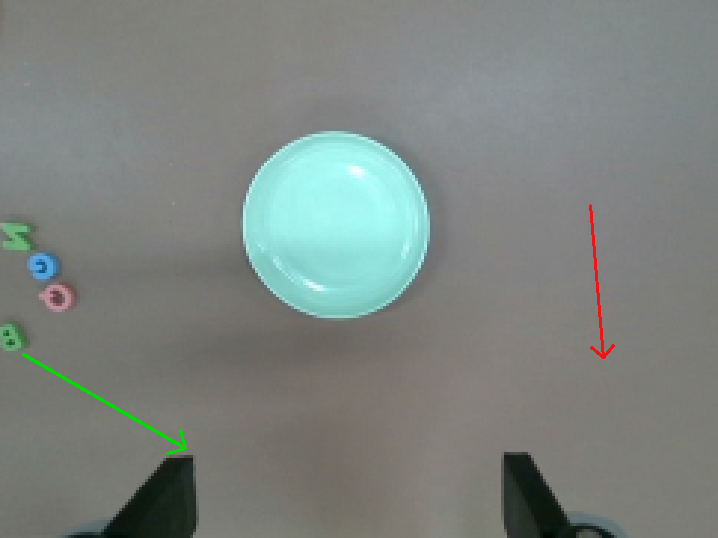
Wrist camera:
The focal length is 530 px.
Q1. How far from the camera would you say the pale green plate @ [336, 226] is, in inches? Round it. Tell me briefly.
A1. 23 inches, roughly.

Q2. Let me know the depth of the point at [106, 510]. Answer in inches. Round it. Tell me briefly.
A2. Around 27 inches.

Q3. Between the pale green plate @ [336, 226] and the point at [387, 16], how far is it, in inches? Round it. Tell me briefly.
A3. Just about 9 inches.

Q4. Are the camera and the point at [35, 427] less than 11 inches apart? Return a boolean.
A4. false

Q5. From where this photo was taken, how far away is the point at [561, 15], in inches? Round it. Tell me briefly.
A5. Roughly 20 inches.

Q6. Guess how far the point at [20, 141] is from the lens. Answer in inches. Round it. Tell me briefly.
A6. Depth: 23 inches.

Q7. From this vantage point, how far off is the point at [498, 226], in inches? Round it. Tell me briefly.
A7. About 22 inches from the camera.

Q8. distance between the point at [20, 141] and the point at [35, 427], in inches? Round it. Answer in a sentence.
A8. My estimate is 14 inches.

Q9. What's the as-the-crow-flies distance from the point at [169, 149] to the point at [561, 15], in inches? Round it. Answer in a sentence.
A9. It comes to 17 inches.

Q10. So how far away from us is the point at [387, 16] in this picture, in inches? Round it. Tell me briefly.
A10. Looks like 21 inches.

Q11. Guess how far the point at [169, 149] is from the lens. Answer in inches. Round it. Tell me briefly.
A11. About 23 inches from the camera.

